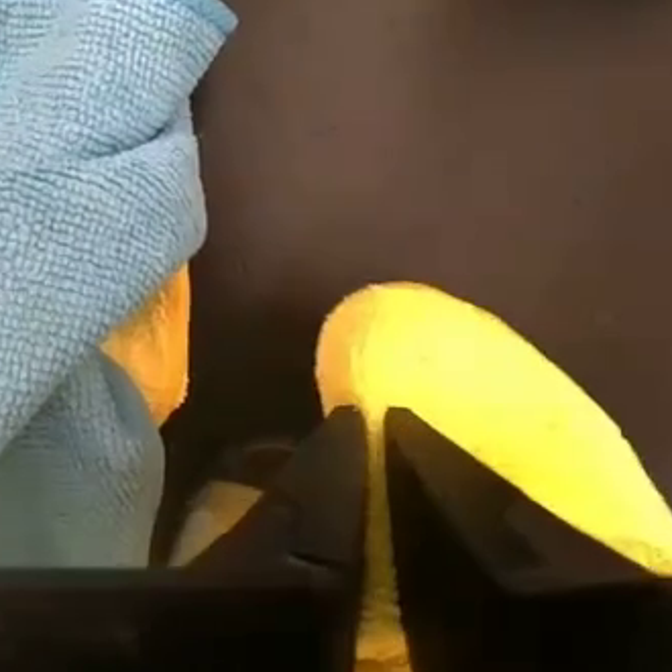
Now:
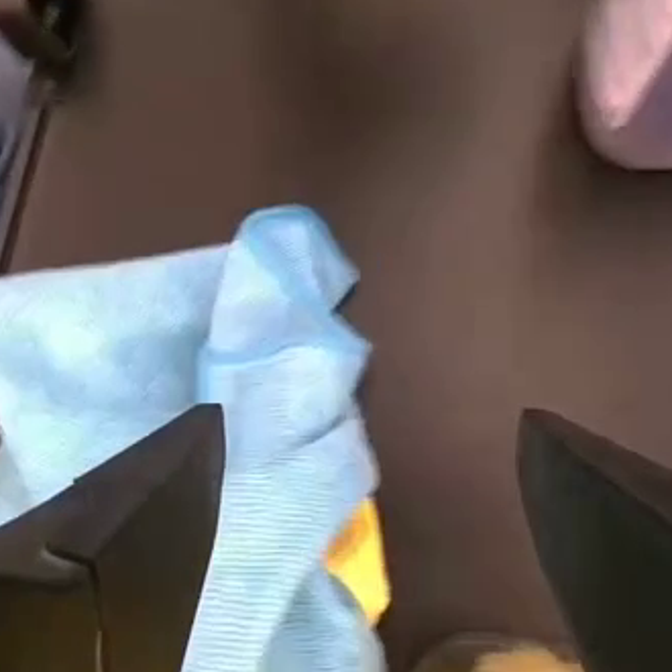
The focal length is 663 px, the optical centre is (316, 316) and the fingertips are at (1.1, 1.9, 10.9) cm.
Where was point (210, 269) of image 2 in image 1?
out of view
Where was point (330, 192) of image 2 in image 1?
out of view
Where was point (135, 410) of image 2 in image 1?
out of view
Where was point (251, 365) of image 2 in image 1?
out of view
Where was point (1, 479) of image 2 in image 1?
out of view
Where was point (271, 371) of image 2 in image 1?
[63, 15]
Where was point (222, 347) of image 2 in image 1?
out of view
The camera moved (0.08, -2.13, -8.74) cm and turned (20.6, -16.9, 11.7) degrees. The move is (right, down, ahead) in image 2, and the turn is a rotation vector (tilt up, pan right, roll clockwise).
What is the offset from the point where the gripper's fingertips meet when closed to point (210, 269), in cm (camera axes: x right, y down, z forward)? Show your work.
Same point in image 1: out of view, so can't triangulate
Depth by eye ≈ 28.9 cm
Right of the camera = (x − centre x) × depth / focal length = (210 − 316) × 28.9 / 663 = -4.6 cm
Down from the camera = (y − centre y) × depth / focal length = (269 − 316) × 28.9 / 663 = -2.0 cm
From the fingertips = (right, down, depth) − fingertips = (-4.6, -2.0, 28.9) − (1.1, 1.9, 10.9) = (-5.7, -3.9, 18.0) cm
Between the fingers? no
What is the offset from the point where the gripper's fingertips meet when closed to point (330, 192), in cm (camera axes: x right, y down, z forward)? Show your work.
Same point in image 1: out of view, so can't triangulate
Depth by eye ≈ 31.7 cm
Right of the camera = (x − centre x) × depth / focal length = (330 − 316) × 31.7 / 663 = 0.7 cm
Down from the camera = (y − centre y) × depth / focal length = (192 − 316) × 31.7 / 663 = -5.9 cm
From the fingertips = (right, down, depth) − fingertips = (0.7, -5.9, 31.7) − (1.1, 1.9, 10.9) = (-0.4, -7.8, 20.8) cm
Between the fingers? no
